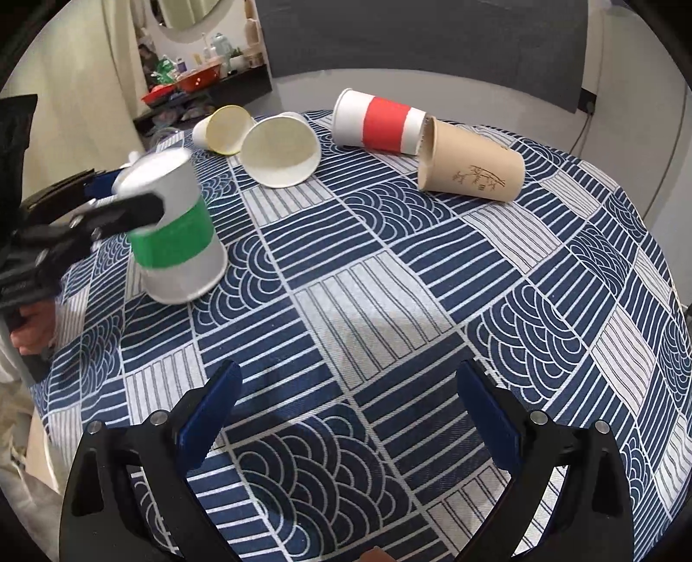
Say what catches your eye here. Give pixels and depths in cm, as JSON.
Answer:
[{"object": "table", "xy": [389, 259], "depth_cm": 18.0}]

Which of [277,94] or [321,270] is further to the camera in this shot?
[277,94]

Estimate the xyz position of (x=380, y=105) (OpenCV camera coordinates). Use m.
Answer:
(0.036, -0.187, 0.226)

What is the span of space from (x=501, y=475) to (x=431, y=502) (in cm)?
3.9

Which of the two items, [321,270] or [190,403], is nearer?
[190,403]

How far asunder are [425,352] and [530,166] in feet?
0.96

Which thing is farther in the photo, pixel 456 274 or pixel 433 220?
pixel 433 220

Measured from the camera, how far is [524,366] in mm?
125

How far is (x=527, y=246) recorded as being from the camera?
178 millimetres

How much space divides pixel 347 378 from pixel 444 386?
0.173 ft

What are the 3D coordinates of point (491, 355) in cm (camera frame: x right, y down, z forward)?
(8.5, 3.9, 13.3)

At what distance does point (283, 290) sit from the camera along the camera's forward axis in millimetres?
173

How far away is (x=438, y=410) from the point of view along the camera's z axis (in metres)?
0.12

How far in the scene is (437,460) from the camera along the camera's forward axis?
10.5cm

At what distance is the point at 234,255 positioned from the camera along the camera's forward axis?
19.7 cm

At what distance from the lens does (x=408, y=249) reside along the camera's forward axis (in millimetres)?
183

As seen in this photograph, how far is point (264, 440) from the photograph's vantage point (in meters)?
0.12

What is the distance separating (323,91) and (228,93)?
1.193 feet
